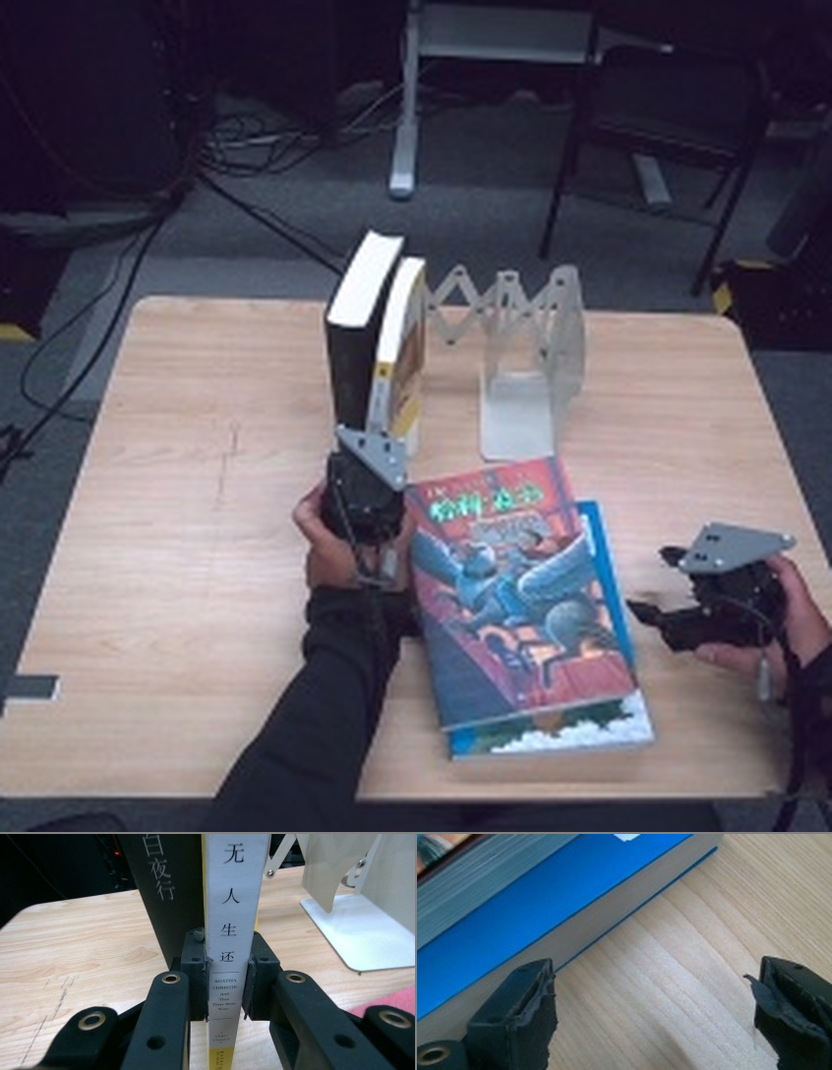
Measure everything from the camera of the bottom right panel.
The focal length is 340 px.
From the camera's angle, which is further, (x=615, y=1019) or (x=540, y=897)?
(x=615, y=1019)

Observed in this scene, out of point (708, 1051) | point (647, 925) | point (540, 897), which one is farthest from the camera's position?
point (647, 925)

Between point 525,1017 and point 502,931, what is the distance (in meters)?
0.039

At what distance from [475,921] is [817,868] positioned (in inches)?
6.74

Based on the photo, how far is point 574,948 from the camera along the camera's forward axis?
129 mm

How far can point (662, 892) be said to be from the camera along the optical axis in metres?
0.158

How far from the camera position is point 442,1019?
0.094 m

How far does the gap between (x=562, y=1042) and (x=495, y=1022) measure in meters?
0.061

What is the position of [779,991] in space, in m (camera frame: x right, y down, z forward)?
(0.041, 0.010, 0.088)

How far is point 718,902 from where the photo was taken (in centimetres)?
16.1

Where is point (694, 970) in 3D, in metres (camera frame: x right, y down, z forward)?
(0.029, 0.008, 0.143)

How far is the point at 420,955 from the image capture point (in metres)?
0.092

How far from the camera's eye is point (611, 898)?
0.387ft

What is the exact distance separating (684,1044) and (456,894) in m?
0.092

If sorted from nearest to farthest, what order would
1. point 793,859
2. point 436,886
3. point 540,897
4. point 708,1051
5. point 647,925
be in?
point 436,886, point 540,897, point 708,1051, point 647,925, point 793,859

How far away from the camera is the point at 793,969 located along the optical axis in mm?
87

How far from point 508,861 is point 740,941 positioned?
10.4 centimetres

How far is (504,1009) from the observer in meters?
0.067

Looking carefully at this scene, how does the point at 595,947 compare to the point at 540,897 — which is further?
the point at 595,947

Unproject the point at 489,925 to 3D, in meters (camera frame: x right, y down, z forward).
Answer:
(-0.039, -0.008, 0.099)

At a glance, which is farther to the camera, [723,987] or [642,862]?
[723,987]

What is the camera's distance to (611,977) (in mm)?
136

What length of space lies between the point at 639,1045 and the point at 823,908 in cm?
11.8
